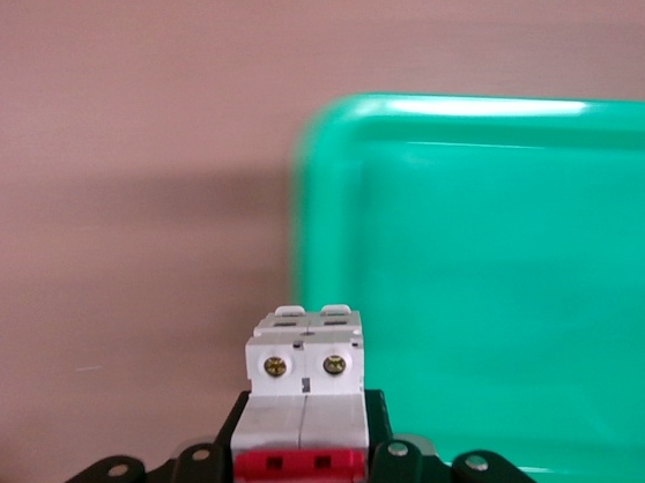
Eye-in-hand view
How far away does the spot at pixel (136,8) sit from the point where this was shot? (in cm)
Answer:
The camera is 25.3 cm from the spot at pixel (136,8).
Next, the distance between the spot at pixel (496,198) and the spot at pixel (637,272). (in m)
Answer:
I'd say 0.098 m.
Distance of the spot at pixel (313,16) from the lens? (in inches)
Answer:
Maybe 9.7 in.
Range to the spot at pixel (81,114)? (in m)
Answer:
Somewhere near 0.269 m.
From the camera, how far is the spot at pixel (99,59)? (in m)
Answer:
Depth: 0.261 m.
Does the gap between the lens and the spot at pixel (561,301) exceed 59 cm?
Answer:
nope
